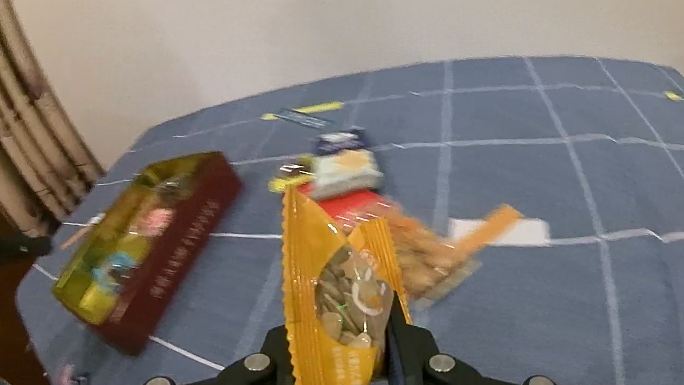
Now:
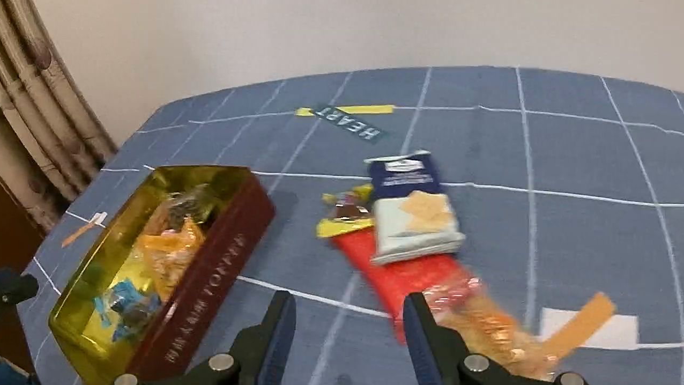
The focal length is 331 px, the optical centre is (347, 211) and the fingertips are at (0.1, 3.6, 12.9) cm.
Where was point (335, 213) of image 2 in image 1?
[286, 175]
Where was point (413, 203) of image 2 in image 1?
[341, 157]
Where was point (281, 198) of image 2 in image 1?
[248, 177]
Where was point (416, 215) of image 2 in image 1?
[343, 164]
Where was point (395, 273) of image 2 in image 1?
[328, 206]
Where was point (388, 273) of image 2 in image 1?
[323, 207]
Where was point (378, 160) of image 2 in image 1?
[320, 136]
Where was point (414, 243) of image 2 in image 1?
[339, 180]
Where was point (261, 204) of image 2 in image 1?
[229, 175]
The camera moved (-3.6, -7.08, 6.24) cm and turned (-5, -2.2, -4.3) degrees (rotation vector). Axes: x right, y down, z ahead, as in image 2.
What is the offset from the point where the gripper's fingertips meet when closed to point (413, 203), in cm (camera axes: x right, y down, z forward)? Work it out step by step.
Same point in image 1: (341, 157)
Lens distortion: small
Without the rotation = (341, 157) rotated by (5, 2.2, 4.3) degrees = (359, 127)
Disparity in y = 127 − 203 = -76 px
Pixels from centre = 127 − 211 = -84 px
Depth = (focal length × move down − pixels from centre × move ahead) ÷ disparity = (331 × (-7.08) − (-84) × 6.24) ÷ (-76) = (-2343.48 − (-524.16)) ÷ (-76) = -1819.32 ÷ (-76) = 23.9 cm
Right of the camera = (x − centre x) × depth ÷ focal length = (413 − 347) × 23.9 ÷ 331 = 4.8 cm
Down from the camera = (y − centre y) × depth ÷ focal length = (203 − 211) × 23.9 ÷ 331 = -0.6 cm
Offset = (right, down, depth) − fingertips = (4.8, -0.6, 23.9) − (0.1, 3.6, 12.9) = (4.7, -4.2, 11.0) cm
Would the fingertips close on that exact spot? no
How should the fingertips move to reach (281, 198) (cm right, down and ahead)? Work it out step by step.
Same point in image 1: (248, 177)
Lens distortion: small
Without the rotation = (248, 177) rotated by (5, 2.2, 4.3) degrees = (264, 141)
Disparity in y = 141 − 198 = -57 px
Pixels from centre = 141 − 211 = -70 px
Depth = (focal length × move down − pixels from centre × move ahead) ÷ disparity = (331 × (-7.08) − (-70) × 6.24) ÷ (-57) = (-2343.48 − (-436.8)) ÷ (-57) = -1906.68 ÷ (-57) = 33.5 cm
Right of the camera = (x − centre x) × depth ÷ focal length = (281 − 347) × 33.5 ÷ 331 = -6.7 cm
Down from the camera = (y − centre y) × depth ÷ focal length = (198 − 211) × 33.5 ÷ 331 = -1.3 cm
Offset = (right, down, depth) − fingertips = (-6.7, -1.3, 33.5) − (0.1, 3.6, 12.9) = (-6.8, -4.9, 20.6) cm
Would the fingertips close on that exact spot? no
